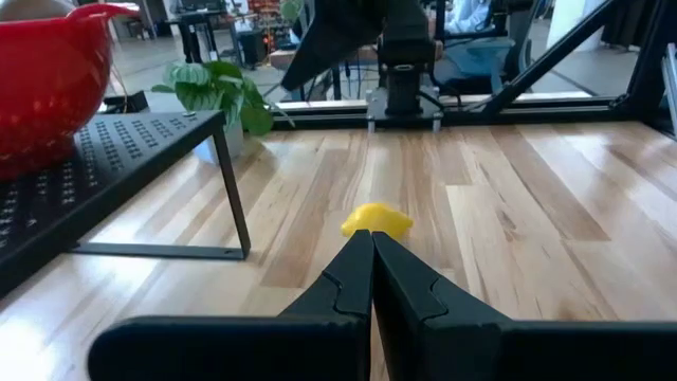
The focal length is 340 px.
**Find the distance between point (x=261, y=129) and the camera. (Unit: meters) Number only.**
0.559

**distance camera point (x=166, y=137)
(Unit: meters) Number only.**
0.226

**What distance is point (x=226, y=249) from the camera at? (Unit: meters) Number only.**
0.338

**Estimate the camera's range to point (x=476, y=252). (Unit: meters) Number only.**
0.310

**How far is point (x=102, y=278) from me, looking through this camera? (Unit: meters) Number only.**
0.315

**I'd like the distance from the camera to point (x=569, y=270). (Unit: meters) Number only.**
0.282

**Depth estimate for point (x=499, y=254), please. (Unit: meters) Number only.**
0.305

